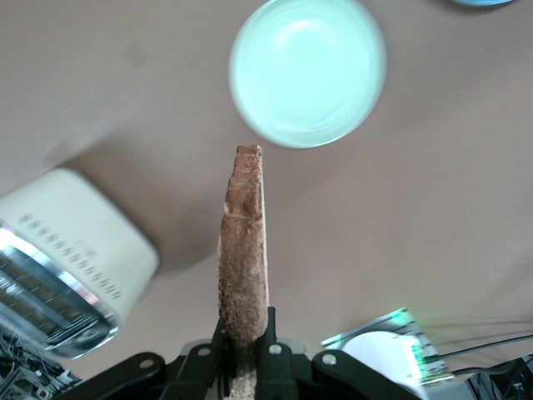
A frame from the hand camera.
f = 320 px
the toasted bread slice width across = 1.9 centimetres
longest extent of the toasted bread slice = 8.5 centimetres
